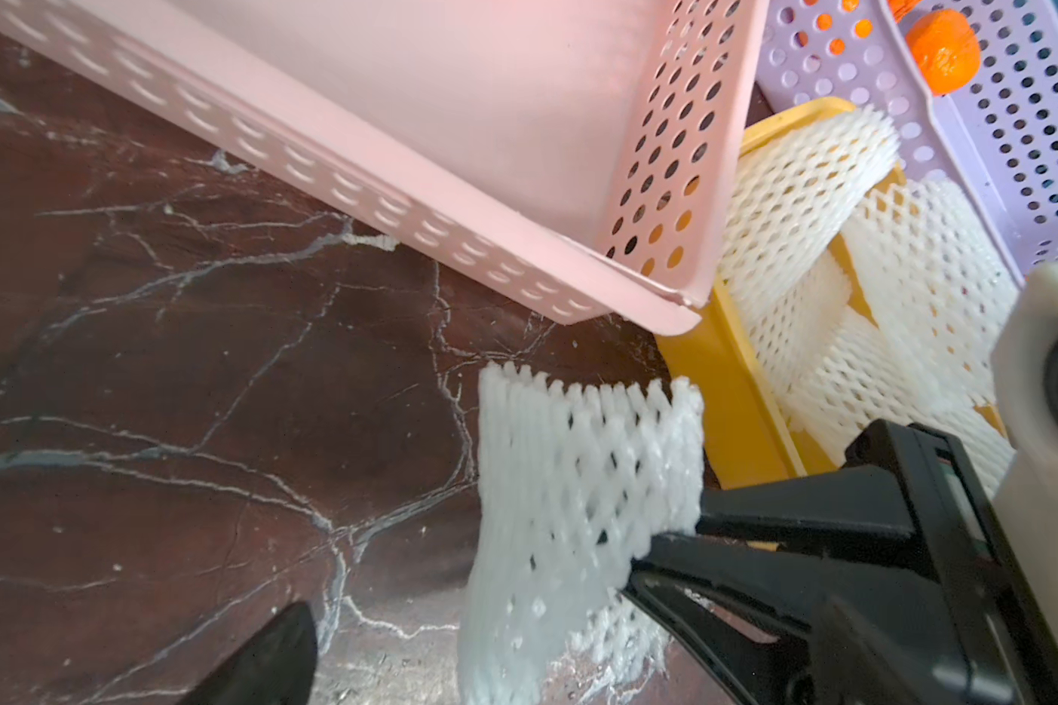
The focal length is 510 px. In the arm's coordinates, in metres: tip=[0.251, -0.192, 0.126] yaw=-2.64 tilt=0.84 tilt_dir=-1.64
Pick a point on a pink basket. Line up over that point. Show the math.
Pink basket: at (492, 87)
Spot straight below the gripper: (473, 570)
Error right in the image ≈ 0.027 m
Error up in the image ≈ 0.182 m
Image right, in the arm's axes = (cos(yaw), sin(yaw)) = (cos(-2.64), sin(-2.64)) = (-0.877, -0.481)
Image up, in the arm's axes = (-sin(yaw), cos(yaw)) = (0.481, -0.877)
Move = error right × image right + error up × image up = 0.027 × (-0.877, -0.481) + 0.182 × (0.481, -0.877) = (0.064, -0.173) m
Target = tip + move = (0.251, -0.192) + (0.064, -0.173) = (0.315, -0.365) m
Length of the move = √(0.064² + (-0.173)²) = 0.184 m
Lined up before moving (within 0.02 m)? 0.184 ≥ 0.02, so no
